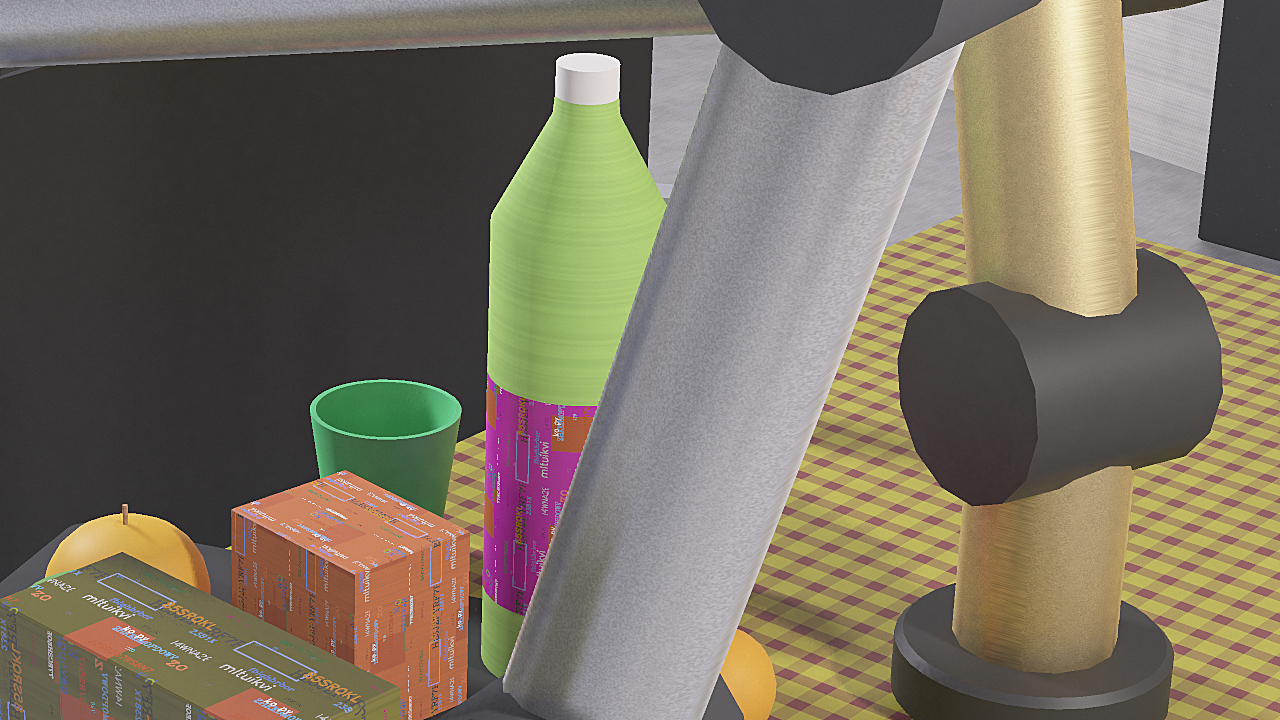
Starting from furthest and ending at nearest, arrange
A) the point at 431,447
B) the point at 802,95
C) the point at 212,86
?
the point at 212,86 > the point at 431,447 > the point at 802,95

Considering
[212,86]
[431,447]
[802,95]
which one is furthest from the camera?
[212,86]

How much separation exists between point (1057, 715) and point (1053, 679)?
0.02 m

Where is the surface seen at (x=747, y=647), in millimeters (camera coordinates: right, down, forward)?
(51, 136, 1539)

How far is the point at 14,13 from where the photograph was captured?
47.00 inches

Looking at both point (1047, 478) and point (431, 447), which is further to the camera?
point (431, 447)

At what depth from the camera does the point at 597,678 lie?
3.711 feet

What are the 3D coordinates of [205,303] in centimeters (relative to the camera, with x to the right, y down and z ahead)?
(-28.8, -3.7, 215.1)

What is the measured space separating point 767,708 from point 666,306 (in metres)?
0.51

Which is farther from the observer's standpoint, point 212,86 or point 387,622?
point 212,86

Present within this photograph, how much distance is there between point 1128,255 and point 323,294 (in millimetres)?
855

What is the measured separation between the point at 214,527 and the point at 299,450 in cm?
8.9

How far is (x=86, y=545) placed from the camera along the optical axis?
157.2cm

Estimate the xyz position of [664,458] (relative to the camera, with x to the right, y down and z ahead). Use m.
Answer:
(0.008, 0.033, 1.084)

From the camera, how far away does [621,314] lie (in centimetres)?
152.4

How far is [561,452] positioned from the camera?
5.074ft

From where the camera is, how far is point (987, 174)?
150.4 centimetres

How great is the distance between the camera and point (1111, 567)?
1559mm

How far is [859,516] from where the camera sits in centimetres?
180.4

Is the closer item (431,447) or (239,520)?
(239,520)

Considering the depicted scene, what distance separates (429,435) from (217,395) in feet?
1.77

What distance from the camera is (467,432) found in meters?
2.42

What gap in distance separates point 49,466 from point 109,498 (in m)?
0.07
